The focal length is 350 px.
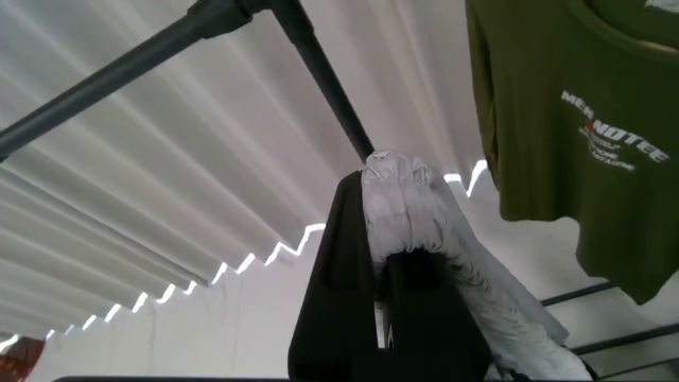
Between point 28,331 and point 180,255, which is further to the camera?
point 28,331

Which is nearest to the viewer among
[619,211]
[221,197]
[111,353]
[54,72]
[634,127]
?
[634,127]

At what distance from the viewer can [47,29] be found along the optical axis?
844 mm

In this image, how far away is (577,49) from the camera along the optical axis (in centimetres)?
36.8

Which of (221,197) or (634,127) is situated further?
(221,197)

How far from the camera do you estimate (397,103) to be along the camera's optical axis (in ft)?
3.79

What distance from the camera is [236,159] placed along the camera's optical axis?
1243 mm

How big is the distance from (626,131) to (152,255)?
1.68 meters

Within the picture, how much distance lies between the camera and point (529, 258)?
1147 mm

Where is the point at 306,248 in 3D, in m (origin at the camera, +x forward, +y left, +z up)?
(1.574, 0.142, -0.255)

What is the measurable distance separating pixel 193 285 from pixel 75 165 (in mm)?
835

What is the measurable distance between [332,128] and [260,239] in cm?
66.0

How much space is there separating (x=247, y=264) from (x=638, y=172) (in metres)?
1.52

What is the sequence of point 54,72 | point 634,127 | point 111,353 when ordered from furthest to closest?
point 111,353 → point 54,72 → point 634,127

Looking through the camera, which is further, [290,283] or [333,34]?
[290,283]

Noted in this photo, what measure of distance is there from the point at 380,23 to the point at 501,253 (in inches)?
33.17

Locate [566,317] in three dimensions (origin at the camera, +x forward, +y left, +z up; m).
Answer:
(1.005, -0.668, -0.366)

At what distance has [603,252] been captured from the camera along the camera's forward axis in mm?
586

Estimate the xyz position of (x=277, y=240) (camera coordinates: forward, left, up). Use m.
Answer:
(1.588, 0.275, -0.218)

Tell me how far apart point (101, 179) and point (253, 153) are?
533mm

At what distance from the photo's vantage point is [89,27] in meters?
0.86

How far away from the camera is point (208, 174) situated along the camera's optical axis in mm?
1253

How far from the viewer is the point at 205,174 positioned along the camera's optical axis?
1.25 metres
